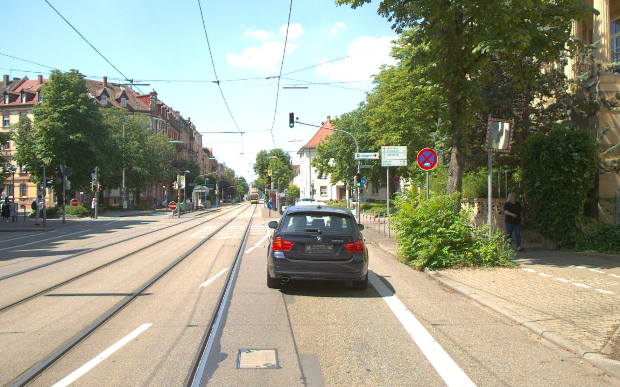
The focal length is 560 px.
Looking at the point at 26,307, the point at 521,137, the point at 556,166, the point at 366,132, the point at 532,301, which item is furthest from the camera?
the point at 366,132

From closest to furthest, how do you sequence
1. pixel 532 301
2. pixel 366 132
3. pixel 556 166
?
pixel 532 301, pixel 556 166, pixel 366 132

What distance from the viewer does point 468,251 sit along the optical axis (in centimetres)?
1319

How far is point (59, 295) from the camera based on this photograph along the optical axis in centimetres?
922

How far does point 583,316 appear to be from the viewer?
7.55m

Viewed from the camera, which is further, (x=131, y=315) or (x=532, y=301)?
(x=532, y=301)

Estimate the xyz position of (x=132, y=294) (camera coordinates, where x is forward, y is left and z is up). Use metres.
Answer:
(9.11, 2.88, -1.56)

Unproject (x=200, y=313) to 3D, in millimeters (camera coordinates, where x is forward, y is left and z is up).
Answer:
(7546, 1465, -1534)

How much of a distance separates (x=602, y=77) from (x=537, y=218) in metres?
7.64

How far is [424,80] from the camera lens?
44.0 ft

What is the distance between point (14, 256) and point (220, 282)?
9.14 metres

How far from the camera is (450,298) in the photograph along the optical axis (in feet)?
31.1

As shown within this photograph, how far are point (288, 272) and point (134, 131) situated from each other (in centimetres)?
7123

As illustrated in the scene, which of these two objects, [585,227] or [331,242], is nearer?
[331,242]

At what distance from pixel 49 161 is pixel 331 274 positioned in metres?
49.0

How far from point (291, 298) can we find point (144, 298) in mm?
2291

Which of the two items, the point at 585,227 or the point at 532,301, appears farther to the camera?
the point at 585,227

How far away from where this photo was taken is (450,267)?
507 inches

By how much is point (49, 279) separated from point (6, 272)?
1957 mm

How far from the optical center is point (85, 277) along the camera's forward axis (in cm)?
1119

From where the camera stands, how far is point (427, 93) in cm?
1374

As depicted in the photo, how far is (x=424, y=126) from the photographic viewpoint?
145ft

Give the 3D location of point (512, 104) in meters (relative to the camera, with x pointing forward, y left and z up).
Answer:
(18.92, -6.74, 2.84)
